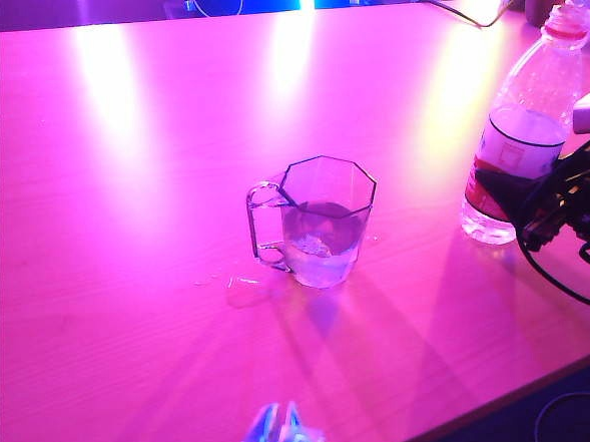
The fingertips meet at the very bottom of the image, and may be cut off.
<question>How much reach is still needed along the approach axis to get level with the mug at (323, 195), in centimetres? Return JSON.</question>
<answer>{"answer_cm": 32.3}</answer>
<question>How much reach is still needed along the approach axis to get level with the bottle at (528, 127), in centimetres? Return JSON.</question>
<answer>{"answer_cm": 32.8}</answer>
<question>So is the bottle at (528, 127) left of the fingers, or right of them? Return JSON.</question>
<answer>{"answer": "right"}</answer>
